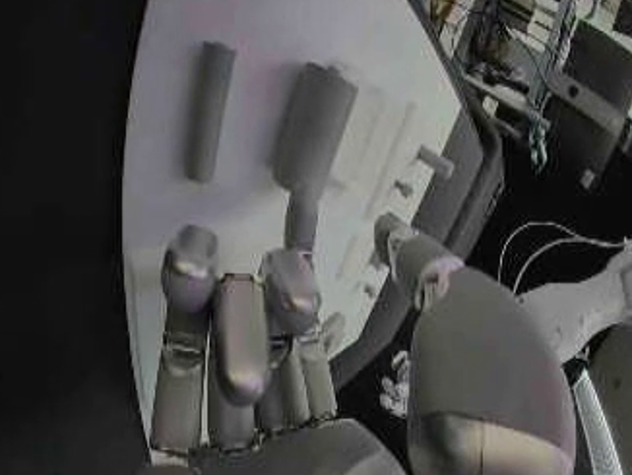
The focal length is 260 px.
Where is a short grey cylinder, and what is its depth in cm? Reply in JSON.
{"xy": [216, 64], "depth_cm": 8.7}
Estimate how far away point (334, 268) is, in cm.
28.6
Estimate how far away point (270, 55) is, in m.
0.114
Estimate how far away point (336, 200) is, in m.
0.225
